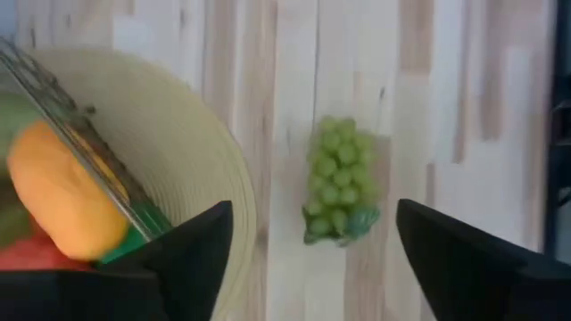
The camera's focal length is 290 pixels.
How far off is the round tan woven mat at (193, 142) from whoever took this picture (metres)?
approx. 0.322 metres
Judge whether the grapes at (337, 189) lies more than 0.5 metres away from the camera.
no
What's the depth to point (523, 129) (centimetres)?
approx. 34.5 centimetres
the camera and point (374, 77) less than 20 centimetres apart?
no
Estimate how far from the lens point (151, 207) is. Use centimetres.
approx. 30.1 centimetres
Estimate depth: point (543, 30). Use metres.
approx. 0.345 metres
